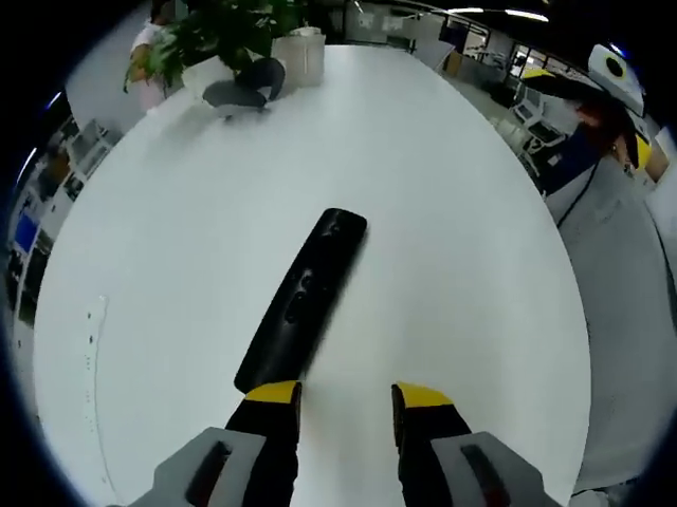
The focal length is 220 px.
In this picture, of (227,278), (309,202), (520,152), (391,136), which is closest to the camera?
(227,278)

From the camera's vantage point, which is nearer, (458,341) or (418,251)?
(458,341)

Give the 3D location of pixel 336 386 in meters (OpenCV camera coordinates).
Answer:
(-0.009, 0.076, 0.137)

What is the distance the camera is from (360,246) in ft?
0.60

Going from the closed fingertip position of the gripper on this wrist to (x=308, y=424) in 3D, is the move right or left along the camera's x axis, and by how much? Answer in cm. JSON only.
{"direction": "left", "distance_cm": 2.5}

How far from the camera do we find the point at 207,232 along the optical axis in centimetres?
18.3

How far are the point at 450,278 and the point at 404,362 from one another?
80 mm

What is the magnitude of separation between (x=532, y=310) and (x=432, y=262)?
0.399 feet

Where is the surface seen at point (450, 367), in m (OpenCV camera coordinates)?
(0.074, 0.070, 0.144)

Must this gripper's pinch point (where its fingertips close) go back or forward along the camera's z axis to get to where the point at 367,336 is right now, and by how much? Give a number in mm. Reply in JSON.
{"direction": "forward", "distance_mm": 28}

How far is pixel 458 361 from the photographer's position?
14.6 cm

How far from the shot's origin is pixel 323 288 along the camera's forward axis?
15.0 centimetres

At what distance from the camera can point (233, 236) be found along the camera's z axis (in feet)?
0.60

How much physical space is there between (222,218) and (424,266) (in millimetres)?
194

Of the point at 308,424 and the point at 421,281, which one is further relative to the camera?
the point at 421,281

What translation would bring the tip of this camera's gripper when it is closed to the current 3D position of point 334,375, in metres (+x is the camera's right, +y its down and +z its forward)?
(-0.008, 0.019, 0.016)

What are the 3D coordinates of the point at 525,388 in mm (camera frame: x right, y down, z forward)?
(156, 103, 133)

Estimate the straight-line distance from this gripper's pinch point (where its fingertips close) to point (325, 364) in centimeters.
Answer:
2.6

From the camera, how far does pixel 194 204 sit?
0.20 m

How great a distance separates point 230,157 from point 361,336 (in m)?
0.27

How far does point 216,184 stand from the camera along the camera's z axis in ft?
0.69

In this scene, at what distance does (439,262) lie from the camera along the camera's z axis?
181mm

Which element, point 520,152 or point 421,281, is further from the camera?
point 520,152

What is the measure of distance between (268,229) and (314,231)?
0.05 m

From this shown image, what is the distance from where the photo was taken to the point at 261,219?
191mm

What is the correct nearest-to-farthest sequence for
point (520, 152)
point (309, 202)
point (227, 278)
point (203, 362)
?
point (203, 362)
point (227, 278)
point (309, 202)
point (520, 152)

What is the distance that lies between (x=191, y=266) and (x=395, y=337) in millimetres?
184
